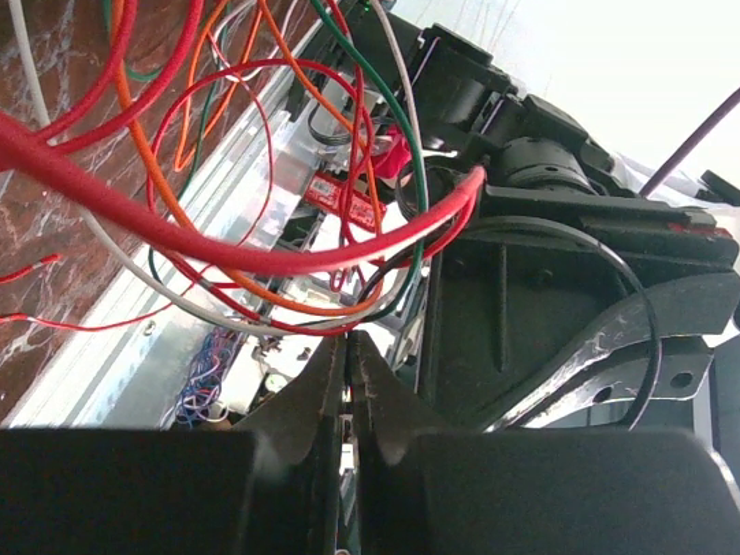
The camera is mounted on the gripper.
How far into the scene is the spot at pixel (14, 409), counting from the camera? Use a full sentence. The range from the camera to the spot at pixel (14, 409) is 19.8 centimetres.
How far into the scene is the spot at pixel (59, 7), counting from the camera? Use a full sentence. The range from the camera to the spot at pixel (59, 7) is 11.2 centimetres.
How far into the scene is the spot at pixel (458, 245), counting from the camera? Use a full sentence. The range from the camera to the spot at pixel (458, 245) is 18.4 centimetres.
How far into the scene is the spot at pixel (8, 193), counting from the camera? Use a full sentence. The range from the camera to the spot at pixel (8, 193) is 12.8 centimetres.
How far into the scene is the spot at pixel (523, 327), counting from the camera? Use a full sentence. The range from the camera to the spot at pixel (523, 327) is 16.7 centimetres.
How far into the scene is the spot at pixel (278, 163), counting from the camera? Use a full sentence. The range from the camera to the spot at pixel (278, 163) is 48.8 centimetres.
